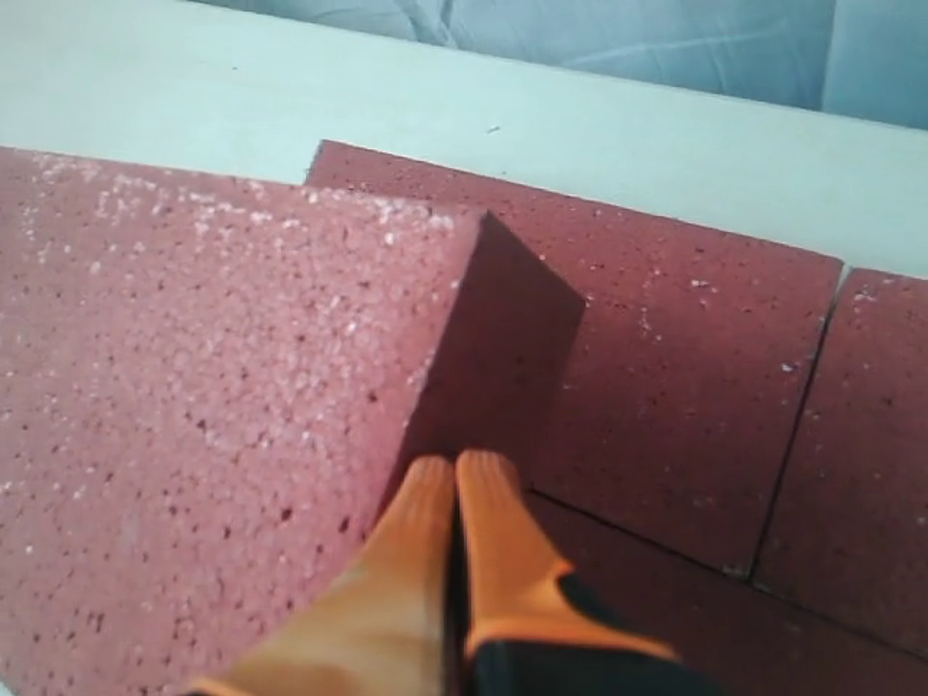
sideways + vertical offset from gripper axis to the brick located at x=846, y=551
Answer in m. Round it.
Right by 0.12 m, then down by 0.08 m.
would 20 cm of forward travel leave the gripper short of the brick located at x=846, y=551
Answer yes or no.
No.
